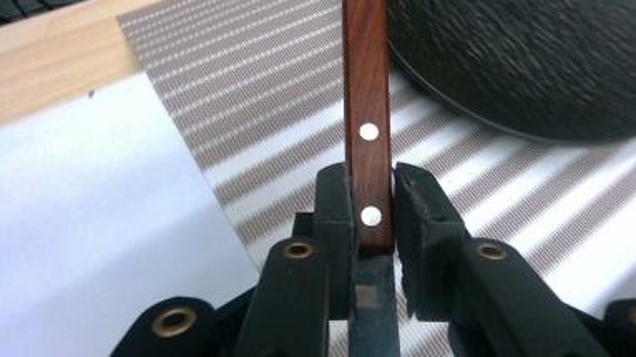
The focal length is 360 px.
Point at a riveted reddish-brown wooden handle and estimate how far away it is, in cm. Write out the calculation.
Pixel: (367, 153)
Opposite edges: (346, 124), (388, 122)
Size in pixels = √((388 − 346)² + (124 − 122)²) = 42 px
Physical size ≈ 1.1 cm
Distance from the camera = focal length × physical size ÷ size in pixels = 360 × 1.1 ÷ 42 = 9.4 cm
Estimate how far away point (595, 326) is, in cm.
6.1
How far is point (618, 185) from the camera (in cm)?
20.3
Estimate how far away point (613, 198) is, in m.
0.199
